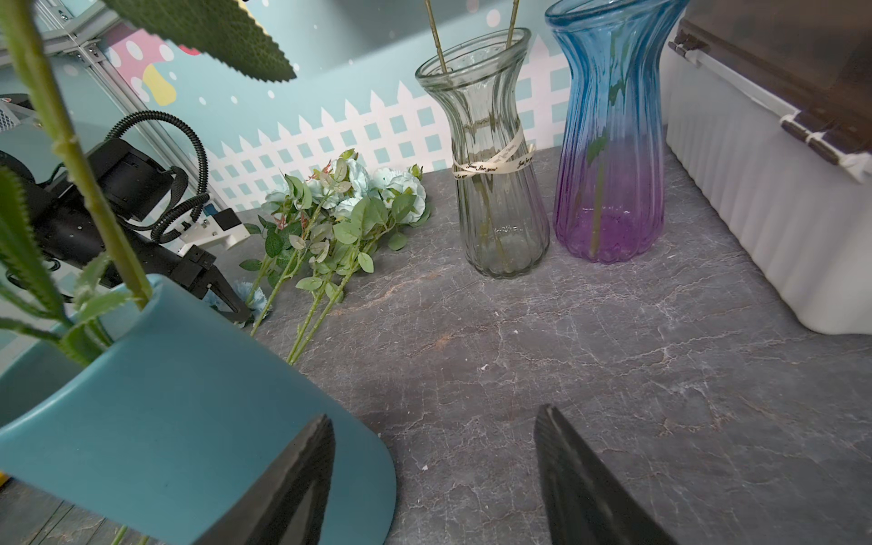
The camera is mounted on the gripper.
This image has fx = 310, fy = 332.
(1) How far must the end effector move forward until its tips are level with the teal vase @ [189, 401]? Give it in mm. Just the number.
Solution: 20
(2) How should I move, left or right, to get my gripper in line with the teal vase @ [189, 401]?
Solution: left
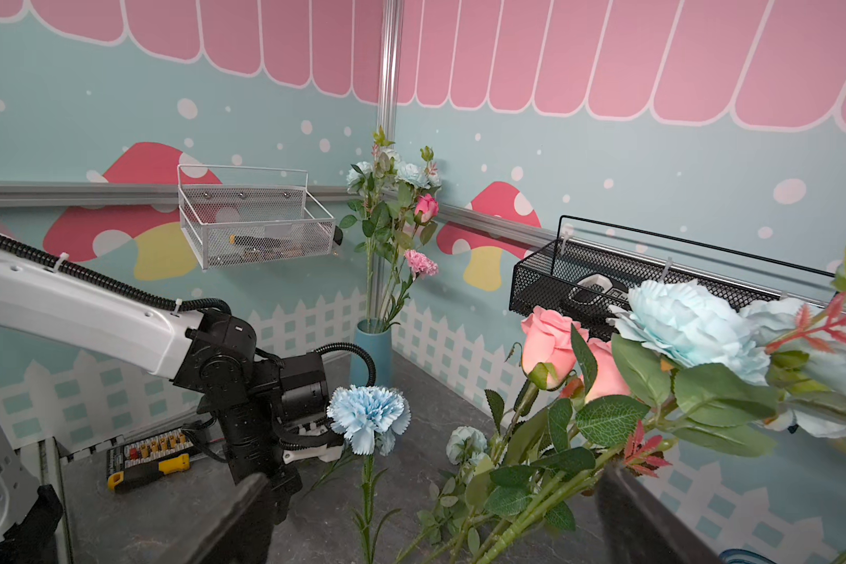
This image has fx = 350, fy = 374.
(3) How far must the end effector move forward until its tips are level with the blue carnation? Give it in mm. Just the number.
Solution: 153
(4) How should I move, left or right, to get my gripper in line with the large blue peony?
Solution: right
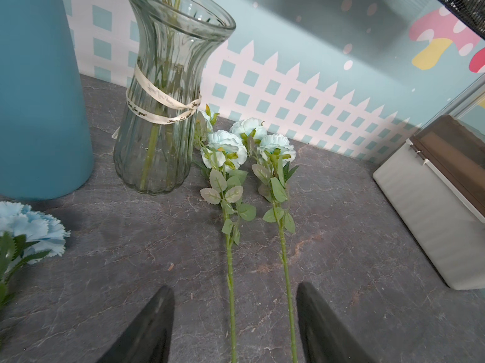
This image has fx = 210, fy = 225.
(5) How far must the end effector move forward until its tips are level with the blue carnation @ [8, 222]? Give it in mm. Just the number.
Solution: 73
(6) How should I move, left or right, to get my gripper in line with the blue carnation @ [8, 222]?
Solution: left
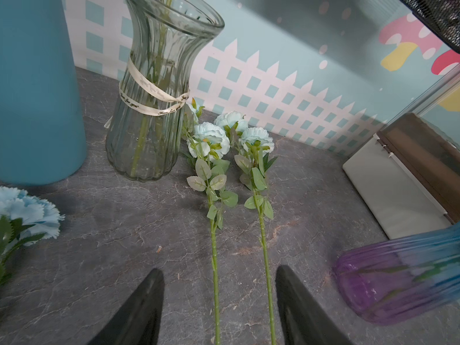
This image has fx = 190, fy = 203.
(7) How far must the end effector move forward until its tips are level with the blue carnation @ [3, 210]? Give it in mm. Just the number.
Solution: 68
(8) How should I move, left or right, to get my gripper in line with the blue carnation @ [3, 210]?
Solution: left
